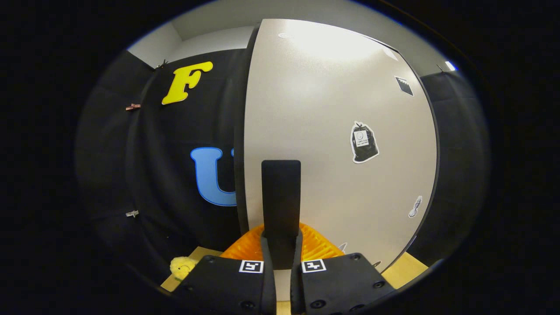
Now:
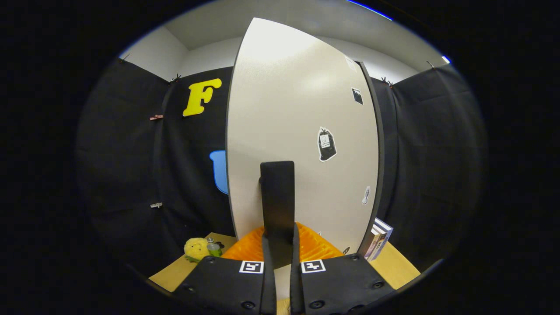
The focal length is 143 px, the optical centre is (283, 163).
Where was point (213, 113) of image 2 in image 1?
[199, 100]
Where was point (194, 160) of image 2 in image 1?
[171, 159]
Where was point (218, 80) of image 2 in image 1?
[210, 63]
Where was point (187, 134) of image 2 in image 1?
[165, 127]
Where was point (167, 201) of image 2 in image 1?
[143, 208]
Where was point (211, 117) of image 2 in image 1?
[196, 106]
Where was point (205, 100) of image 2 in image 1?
[191, 85]
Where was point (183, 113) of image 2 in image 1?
[163, 101]
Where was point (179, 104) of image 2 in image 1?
[159, 91]
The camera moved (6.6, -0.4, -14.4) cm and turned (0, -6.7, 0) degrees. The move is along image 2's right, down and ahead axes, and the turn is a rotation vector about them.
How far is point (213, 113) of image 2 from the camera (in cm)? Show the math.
In image 1: (199, 100)
Lens distortion: too large to triangulate
Estimated depth ≈ 70.9 cm
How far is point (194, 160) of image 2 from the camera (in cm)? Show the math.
In image 1: (171, 159)
Lens distortion: too large to triangulate
Estimated depth ≈ 72.0 cm
